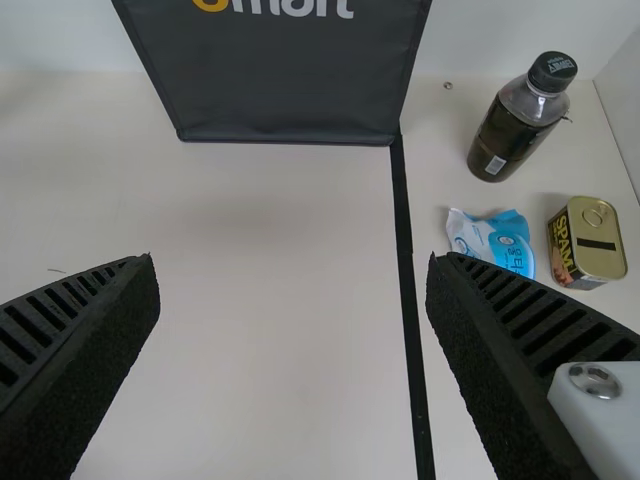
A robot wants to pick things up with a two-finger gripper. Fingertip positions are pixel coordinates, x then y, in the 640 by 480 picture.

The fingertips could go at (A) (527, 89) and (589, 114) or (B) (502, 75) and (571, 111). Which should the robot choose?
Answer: B

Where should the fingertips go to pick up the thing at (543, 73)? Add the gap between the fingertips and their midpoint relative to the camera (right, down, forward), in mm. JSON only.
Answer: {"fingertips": [[500, 77], [576, 111]], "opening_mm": 82, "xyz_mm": [221, -148, 396]}

